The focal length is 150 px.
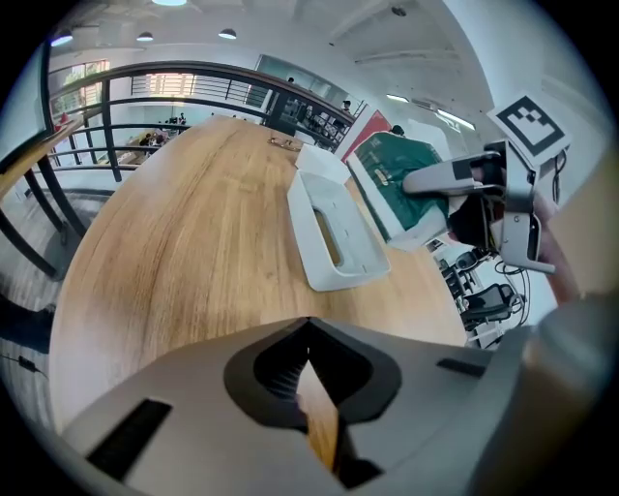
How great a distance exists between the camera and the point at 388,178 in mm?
153

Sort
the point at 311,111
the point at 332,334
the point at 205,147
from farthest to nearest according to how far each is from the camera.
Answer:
the point at 311,111 → the point at 205,147 → the point at 332,334

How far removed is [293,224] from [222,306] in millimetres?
165

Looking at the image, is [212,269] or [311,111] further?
[311,111]

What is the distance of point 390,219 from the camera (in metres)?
0.150

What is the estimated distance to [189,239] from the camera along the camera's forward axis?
15.1 centimetres

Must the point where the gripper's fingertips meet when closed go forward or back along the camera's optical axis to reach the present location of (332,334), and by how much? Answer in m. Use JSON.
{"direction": "back", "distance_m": 0.032}

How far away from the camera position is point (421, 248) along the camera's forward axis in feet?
1.740

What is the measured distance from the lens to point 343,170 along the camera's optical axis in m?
0.377

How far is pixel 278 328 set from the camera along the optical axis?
8.7 cm

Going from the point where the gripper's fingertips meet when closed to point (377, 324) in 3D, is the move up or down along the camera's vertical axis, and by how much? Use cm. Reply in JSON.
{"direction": "down", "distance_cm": 7.2}

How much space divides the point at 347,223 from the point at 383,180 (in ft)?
0.473

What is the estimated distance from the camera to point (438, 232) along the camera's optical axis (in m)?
0.141

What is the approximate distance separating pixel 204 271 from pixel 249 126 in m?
0.606

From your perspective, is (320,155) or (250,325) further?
(320,155)

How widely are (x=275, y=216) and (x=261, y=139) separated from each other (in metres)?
0.384

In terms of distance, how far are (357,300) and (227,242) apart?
0.690ft

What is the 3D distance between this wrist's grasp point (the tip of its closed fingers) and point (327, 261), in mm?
64

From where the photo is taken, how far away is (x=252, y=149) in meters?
0.348

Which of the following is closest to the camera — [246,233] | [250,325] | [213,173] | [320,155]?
[250,325]

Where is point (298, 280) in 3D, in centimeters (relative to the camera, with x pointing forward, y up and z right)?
(19.4, -4.4, -1.5)

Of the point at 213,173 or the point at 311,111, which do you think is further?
the point at 311,111

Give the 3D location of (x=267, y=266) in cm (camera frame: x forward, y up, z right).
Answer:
(18.4, -2.5, -5.5)

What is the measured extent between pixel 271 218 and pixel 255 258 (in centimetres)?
8.1

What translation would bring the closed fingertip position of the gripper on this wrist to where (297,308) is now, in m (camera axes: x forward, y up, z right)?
(0.061, -0.021, -0.023)

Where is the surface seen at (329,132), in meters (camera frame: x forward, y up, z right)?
(3.137, 2.952, 0.499)

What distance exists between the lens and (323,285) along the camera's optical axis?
0.591 ft
